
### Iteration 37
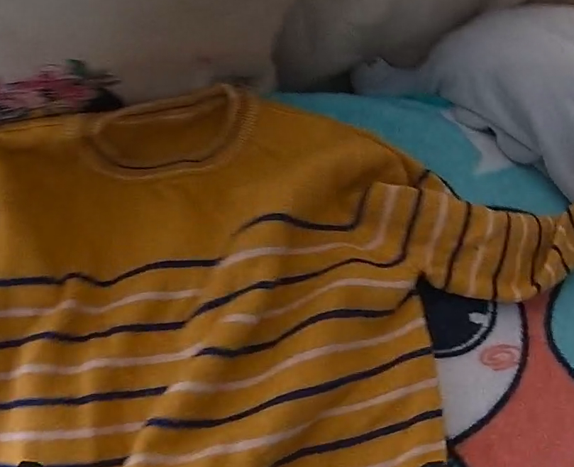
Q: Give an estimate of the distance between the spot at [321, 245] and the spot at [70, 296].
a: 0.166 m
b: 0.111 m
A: a
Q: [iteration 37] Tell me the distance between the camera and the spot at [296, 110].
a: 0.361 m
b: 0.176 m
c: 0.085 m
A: a
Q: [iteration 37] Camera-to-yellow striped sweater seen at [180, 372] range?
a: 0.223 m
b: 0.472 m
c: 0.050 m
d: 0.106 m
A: a

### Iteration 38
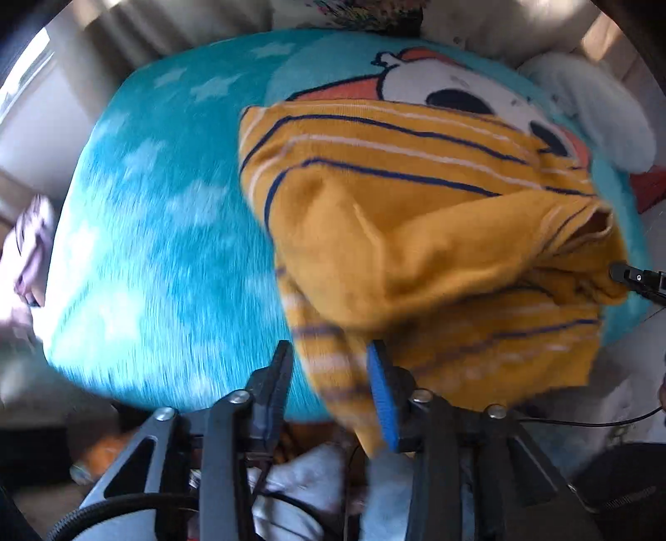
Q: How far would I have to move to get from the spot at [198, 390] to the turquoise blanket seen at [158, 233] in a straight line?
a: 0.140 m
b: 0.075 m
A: a
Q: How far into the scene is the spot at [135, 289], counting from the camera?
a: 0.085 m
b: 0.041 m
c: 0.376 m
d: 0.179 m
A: d

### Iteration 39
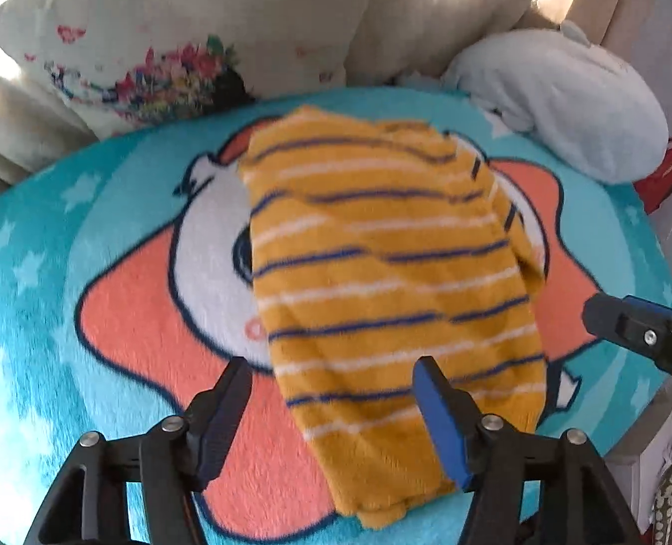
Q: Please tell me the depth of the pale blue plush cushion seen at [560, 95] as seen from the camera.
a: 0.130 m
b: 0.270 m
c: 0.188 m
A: b
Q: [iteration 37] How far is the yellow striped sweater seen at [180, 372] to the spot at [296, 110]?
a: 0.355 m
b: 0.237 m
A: b
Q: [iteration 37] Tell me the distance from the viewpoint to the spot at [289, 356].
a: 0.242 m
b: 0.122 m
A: a
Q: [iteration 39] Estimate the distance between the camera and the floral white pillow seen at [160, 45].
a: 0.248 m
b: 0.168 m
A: b
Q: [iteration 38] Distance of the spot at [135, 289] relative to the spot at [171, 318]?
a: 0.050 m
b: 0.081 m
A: a
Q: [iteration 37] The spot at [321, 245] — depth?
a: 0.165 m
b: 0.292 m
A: b
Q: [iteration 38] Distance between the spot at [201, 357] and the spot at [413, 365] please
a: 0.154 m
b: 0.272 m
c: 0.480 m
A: a
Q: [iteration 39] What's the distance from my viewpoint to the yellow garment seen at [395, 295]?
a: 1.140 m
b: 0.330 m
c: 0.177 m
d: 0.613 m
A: c
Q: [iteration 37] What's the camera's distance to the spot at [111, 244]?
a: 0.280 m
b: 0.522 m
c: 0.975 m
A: a
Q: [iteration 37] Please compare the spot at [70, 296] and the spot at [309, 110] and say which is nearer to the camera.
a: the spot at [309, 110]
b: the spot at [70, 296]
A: b
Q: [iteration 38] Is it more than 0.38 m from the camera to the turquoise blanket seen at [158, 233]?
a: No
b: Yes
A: a
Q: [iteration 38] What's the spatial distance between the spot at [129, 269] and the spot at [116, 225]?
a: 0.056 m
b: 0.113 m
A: a
